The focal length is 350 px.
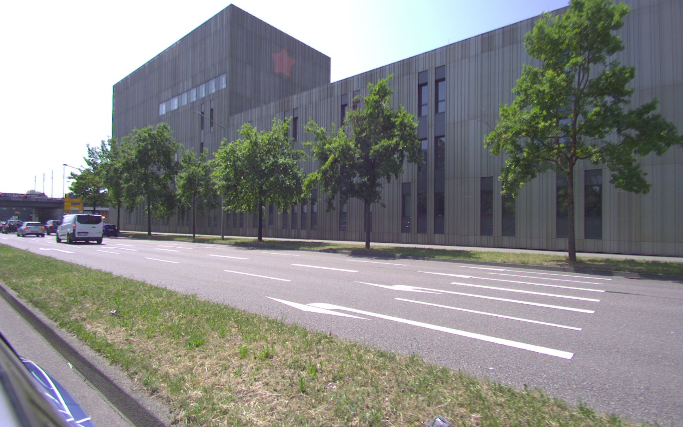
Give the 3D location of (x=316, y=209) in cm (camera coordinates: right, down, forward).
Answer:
(-185, -28, 3264)

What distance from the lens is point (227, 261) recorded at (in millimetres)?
14232

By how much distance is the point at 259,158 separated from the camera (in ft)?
88.3

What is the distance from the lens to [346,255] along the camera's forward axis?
1897 cm

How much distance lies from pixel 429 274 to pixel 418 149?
31.4ft

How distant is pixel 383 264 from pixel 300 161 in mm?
15342

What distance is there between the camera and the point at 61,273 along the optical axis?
8.34 meters

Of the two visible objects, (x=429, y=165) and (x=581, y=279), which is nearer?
(x=581, y=279)

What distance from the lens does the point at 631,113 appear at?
39.5 ft

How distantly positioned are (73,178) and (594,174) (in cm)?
5814

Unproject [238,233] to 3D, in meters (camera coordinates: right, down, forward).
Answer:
(-10.97, 2.29, 40.01)

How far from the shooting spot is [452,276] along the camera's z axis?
34.9ft

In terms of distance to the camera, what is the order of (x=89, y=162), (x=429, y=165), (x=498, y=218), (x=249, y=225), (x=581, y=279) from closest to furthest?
1. (x=581, y=279)
2. (x=498, y=218)
3. (x=429, y=165)
4. (x=249, y=225)
5. (x=89, y=162)

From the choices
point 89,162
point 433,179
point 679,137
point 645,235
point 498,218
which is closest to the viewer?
point 679,137

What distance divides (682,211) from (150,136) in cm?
4235

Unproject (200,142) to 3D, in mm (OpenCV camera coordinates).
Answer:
(-17726, -8888, 46336)

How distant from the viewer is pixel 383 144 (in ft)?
60.5

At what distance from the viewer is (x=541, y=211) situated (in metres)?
20.5

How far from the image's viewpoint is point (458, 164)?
23787mm

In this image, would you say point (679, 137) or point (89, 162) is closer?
point (679, 137)

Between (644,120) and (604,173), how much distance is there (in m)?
7.82

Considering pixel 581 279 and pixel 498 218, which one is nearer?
pixel 581 279

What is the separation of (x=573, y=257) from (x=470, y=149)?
9454 mm
